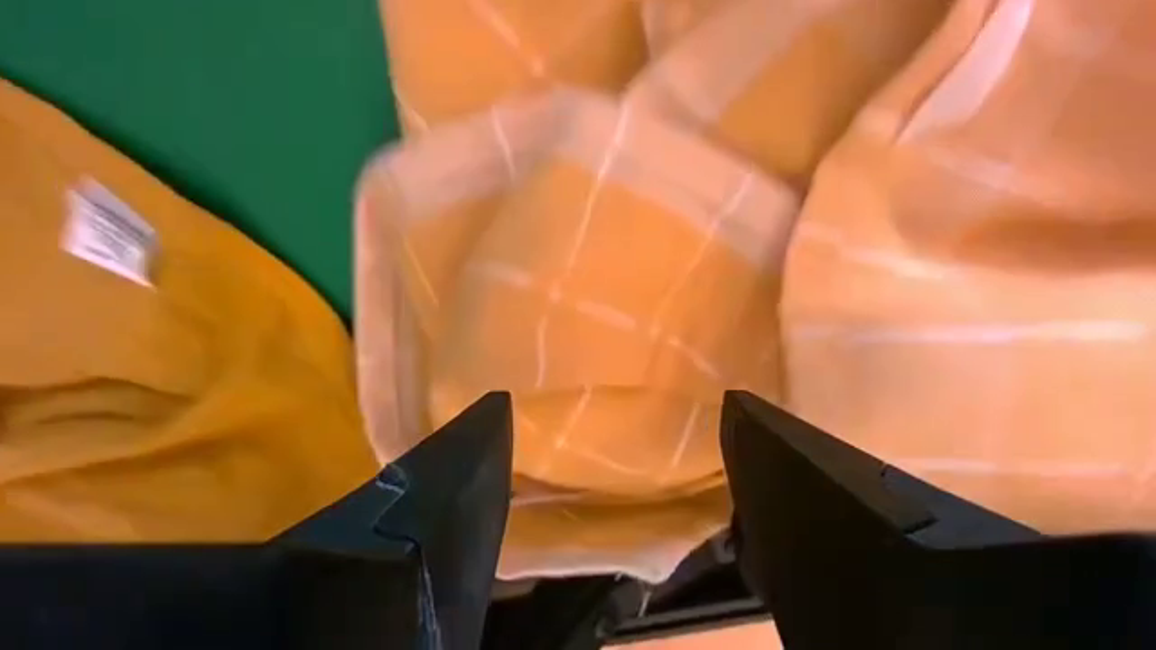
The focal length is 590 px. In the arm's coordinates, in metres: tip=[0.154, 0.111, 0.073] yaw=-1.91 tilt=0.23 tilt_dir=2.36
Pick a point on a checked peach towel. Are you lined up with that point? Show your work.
Checked peach towel: at (725, 271)
Where the gripper would land: (638, 288)
Error right in the image ≈ 0.023 m
Error up in the image ≈ 0.002 m
Image right, in the arm's axes = (cos(yaw), sin(yaw)) = (cos(-1.91), sin(-1.91)) = (-0.333, -0.943)
Image up, in the arm's axes = (-sin(yaw), cos(yaw)) = (0.943, -0.333)
Move = error right · image right + error up · image up = 0.023 · (-0.333, -0.943) + 0.002 · (0.943, -0.333) = (-0.006, -0.022) m
Target = tip + move = (0.154, 0.111) + (-0.006, -0.022) = (0.148, 0.089) m
Length of the move = √((-0.006)² + (-0.022)²) = 0.023 m
Lined up (within 0.02 m)? 0.023 ≥ 0.02, so no
